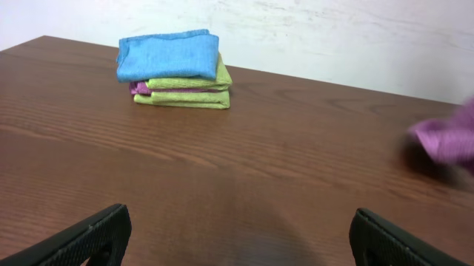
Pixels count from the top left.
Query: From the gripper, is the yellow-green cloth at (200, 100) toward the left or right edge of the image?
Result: left
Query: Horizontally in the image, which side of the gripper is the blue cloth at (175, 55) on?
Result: left
